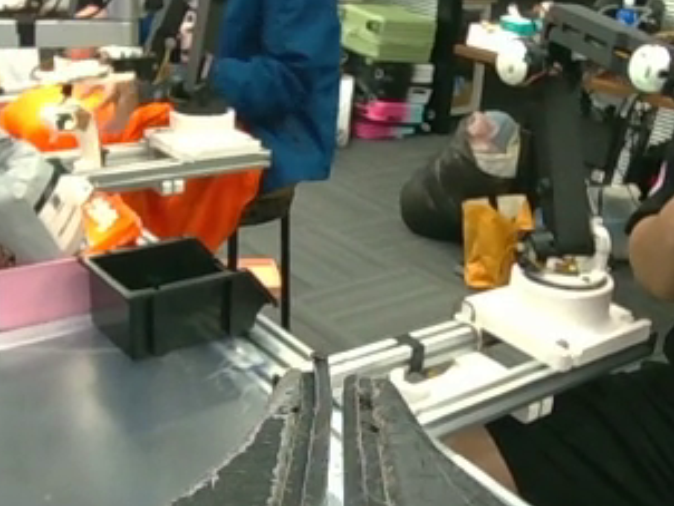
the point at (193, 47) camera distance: 1.46 m
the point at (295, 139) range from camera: 1.63 m
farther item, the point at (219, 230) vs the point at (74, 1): the point at (219, 230)
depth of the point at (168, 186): 1.46 m
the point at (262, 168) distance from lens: 1.57 m
